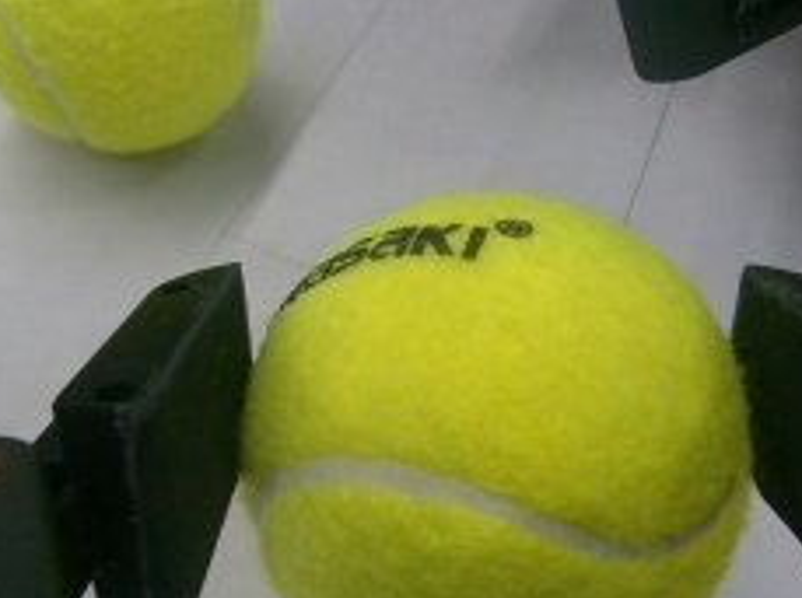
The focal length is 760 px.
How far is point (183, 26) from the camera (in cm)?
15.6
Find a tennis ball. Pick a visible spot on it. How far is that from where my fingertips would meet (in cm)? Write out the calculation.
Where the fingertips would meet: pixel (474, 351), depth ≈ 10.8 cm
Tennis ball: pixel (495, 445), depth ≈ 7.7 cm
Ahead = object depth − fingertip depth = 7.7 − 10.8 = -3.1 cm
Right of the fingertips ≈ 0.1 cm
Down from the fingertips ≈ 1.1 cm
Total distance = √(ahead² + right² + down²) = √((-3.1)² + 0.1² + 1.1²) = 3.3 cm
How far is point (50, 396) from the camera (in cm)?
16.3
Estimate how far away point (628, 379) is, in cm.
8.0
